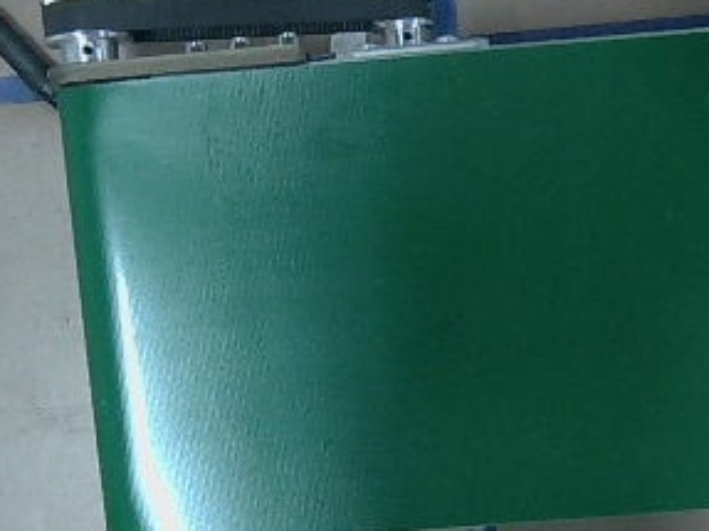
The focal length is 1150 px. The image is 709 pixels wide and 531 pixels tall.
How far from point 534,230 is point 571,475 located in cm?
7.8

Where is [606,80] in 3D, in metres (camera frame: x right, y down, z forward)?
(0.077, -0.056, 0.357)

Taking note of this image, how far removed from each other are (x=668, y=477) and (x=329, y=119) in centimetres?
15.5

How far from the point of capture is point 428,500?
14.20 inches

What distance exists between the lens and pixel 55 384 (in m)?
0.43

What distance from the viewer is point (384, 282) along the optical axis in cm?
35.9

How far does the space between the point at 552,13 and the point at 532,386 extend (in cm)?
14.5

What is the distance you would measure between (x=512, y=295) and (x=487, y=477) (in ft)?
0.19

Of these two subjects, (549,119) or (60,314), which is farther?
(60,314)

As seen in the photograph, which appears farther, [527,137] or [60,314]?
[60,314]

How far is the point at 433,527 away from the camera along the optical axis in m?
0.36

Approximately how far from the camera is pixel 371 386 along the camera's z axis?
360mm

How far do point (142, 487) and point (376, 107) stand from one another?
14.1 cm

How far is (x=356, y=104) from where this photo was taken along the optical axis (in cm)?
35.7

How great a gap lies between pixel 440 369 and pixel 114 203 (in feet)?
0.38

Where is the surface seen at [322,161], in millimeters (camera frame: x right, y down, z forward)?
(-10, -32, 358)

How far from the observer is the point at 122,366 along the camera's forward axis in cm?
36.0

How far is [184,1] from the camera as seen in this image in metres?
0.36

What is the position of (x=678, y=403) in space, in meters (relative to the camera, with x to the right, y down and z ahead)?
(0.102, 0.044, 0.361)

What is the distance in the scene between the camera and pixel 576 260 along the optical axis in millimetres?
359
